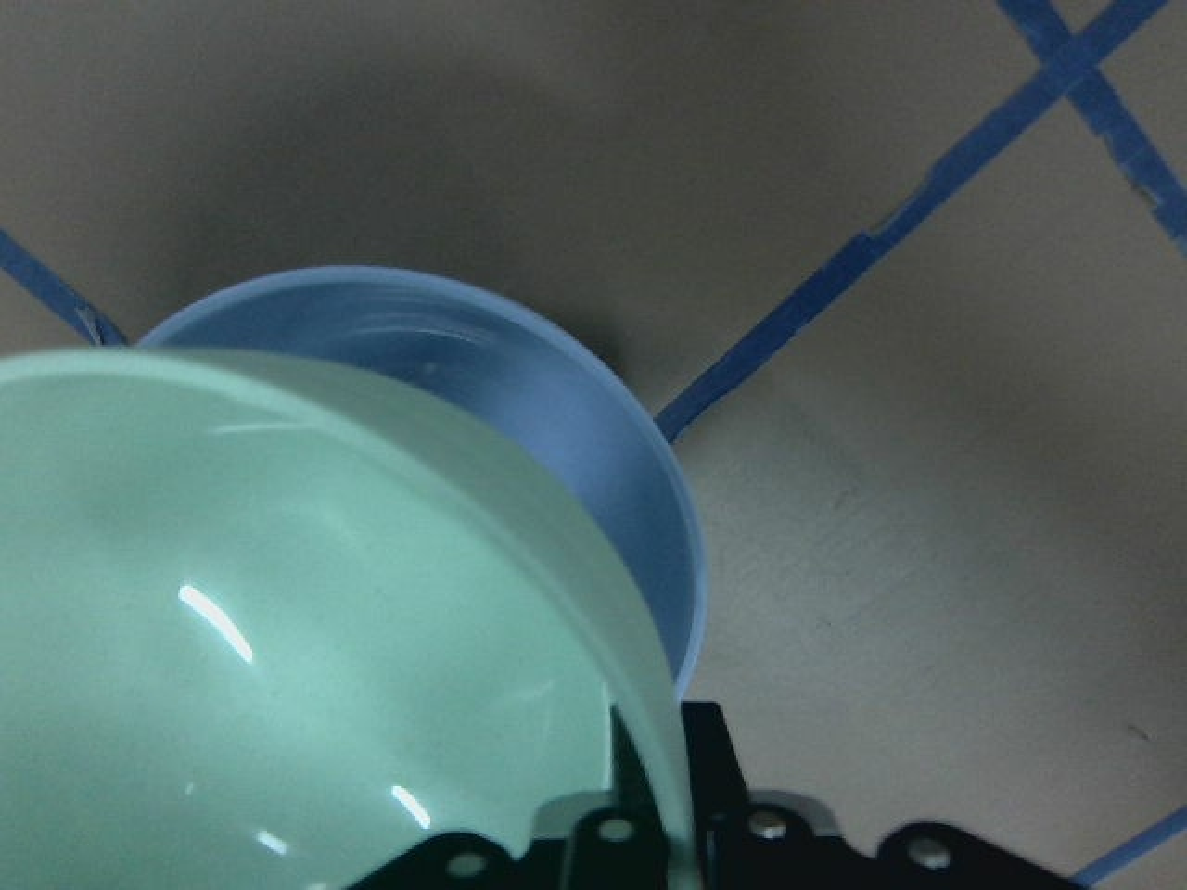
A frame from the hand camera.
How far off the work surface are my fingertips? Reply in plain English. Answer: To bring its tips level with the work surface, the hand must descend 4.5 inches.
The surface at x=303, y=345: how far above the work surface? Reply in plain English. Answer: Relative to the work surface, the height of the surface at x=303, y=345 is 1.2 inches.
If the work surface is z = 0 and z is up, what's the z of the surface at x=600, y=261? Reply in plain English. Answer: Relative to the work surface, the height of the surface at x=600, y=261 is 0.0 inches.
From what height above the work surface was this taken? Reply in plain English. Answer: The lens's height over the work surface is 9.6 inches.
